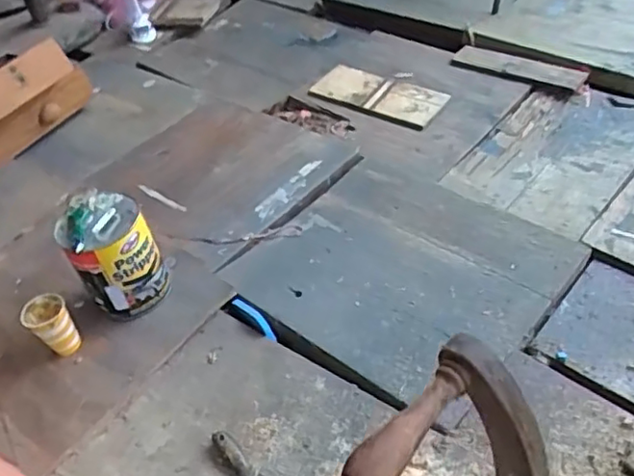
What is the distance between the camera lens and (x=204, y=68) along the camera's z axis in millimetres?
2109

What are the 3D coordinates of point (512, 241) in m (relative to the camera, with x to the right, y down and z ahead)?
(0.439, 0.008, 1.405)

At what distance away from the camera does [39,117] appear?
1.837m

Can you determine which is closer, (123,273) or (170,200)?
(123,273)

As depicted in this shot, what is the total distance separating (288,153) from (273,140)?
8.2 centimetres

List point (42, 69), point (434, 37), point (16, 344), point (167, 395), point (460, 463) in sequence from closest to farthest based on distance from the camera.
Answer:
point (460, 463), point (167, 395), point (16, 344), point (42, 69), point (434, 37)

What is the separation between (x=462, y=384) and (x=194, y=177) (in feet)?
4.417

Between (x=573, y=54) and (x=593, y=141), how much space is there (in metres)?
0.379

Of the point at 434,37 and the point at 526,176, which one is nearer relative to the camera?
the point at 526,176

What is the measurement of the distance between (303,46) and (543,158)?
957 mm

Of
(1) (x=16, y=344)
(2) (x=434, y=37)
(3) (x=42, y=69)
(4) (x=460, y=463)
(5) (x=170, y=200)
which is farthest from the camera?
(2) (x=434, y=37)

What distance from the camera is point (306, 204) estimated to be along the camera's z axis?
1.552 metres

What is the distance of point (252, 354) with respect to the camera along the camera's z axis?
1225 millimetres

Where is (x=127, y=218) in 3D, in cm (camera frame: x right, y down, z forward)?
(-37.0, -3.8, 123.0)

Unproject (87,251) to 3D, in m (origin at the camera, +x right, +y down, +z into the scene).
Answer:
(-0.431, 0.026, 1.181)

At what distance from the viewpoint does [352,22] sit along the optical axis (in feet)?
7.278

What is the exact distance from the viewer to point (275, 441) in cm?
108.2

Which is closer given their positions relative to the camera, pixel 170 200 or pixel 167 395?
pixel 167 395

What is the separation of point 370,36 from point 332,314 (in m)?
1.262

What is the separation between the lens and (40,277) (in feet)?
4.641

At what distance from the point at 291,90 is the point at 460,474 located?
4.499 ft

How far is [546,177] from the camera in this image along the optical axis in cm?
158.4

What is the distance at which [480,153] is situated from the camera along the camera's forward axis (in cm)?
169.1
